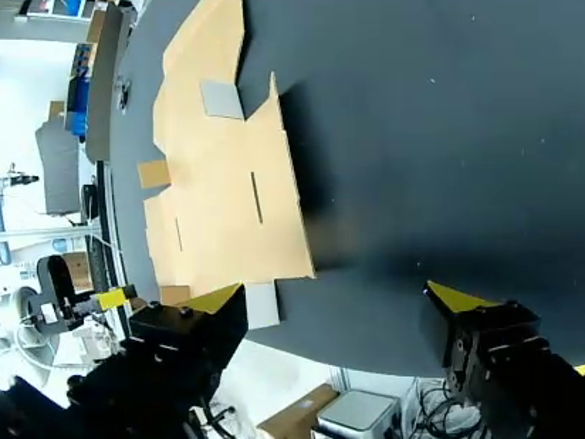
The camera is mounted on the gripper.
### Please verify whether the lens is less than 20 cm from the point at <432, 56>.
Yes.

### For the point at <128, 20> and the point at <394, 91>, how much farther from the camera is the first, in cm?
167.7

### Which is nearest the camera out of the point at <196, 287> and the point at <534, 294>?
point at <534, 294>

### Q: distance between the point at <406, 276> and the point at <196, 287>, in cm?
28.5

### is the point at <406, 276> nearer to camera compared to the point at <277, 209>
Yes.

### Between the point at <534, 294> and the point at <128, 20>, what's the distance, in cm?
284.0

